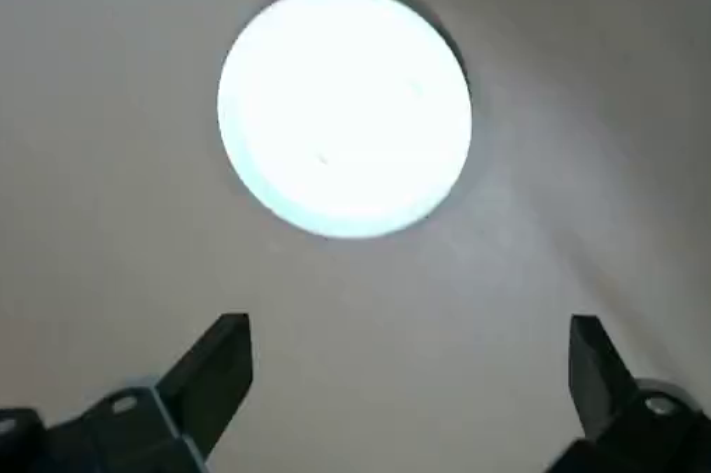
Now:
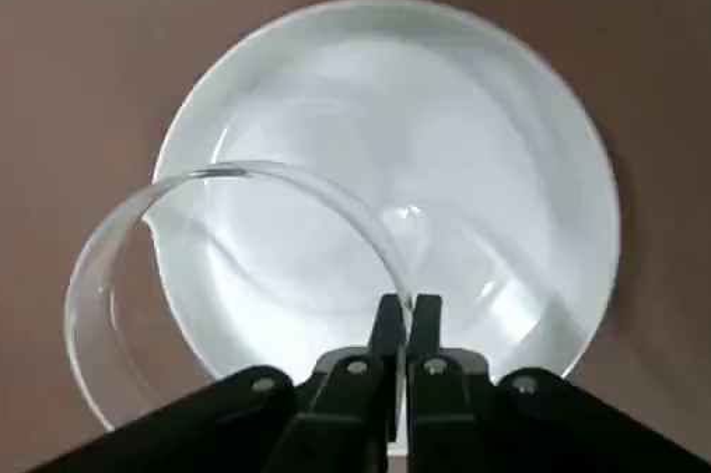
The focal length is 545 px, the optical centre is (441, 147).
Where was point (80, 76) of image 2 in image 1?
[169, 27]
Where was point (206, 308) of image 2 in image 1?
[249, 157]
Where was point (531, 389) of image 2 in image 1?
on the gripper
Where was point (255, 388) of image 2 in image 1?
on the gripper
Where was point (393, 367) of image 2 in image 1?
on the gripper
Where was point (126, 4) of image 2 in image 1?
out of view
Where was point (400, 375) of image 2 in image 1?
on the gripper
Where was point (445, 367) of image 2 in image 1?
on the gripper
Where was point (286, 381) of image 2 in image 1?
on the gripper
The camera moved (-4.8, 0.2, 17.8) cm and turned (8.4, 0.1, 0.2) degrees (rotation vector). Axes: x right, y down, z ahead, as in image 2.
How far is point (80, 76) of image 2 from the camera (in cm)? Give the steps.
Same point in image 1: (169, 27)
Lens distortion: small
Corrected for the turn = (169, 27) rotated by (-8.4, -0.1, -0.2) degrees = (173, 110)
Disparity in x = 173 − 80 = 93 px
Pixels from centre = 173 − 441 = -268 px
Depth = (focal length × move right − pixels from centre × move ahead) ÷ disparity = (545 × (-4.8) − (-268) × 17.8) ÷ 93 = (-2616 − (-4770.4)) ÷ 93 = 2154.4 ÷ 93 = 23.2 cm
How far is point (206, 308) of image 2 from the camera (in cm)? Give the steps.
Same point in image 1: (249, 157)
Lens distortion: small
Corrected for the turn = (249, 157) rotated by (-8.4, -0.1, -0.2) degrees = (245, 238)
Disparity in y = 238 − 308 = -70 px
Pixels from centre = 238 − 147 = 91 px
Depth = (focal length × move down − pixels from centre × move ahead) ÷ disparity = (545 × 0.2 − 91 × 17.8) ÷ (-70) = (109 − 1619.8) ÷ (-70) = -1510.8 ÷ (-70) = 21.6 cm
